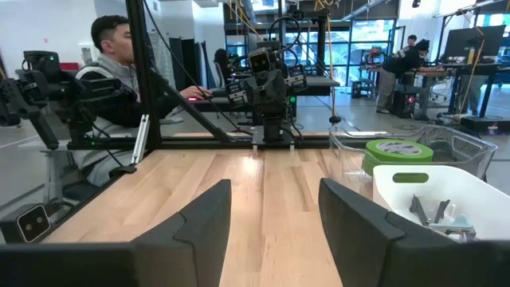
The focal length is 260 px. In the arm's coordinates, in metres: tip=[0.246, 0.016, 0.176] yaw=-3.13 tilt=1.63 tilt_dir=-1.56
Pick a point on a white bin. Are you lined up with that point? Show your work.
White bin: at (480, 202)
Where the gripper would land, going straight down: below the picture
Gap right in the picture ≈ 0.308 m
Gap up in the picture ≈ 0.222 m
Picture right, in the arm's axes = (cos(yaw), sin(yaw)) = (cos(-3.13), sin(-3.13)) = (-1.000, -0.012)
Picture up, in the arm's axes = (-sin(yaw), cos(yaw)) = (0.012, -1.000)
Move = gap right × picture right + gap up × picture up = 0.308 × (-1.000, -0.012) + 0.222 × (0.012, -1.000) = (-0.305, -0.226) m
New position = tip + move = (0.246, 0.016) + (-0.305, -0.226) = (-0.059, -0.210) m
Distance to move = √((-0.305)² + (-0.226)²) = 0.380 m
Lined up (within 0.02 m)? 0.380 ≥ 0.02, so no
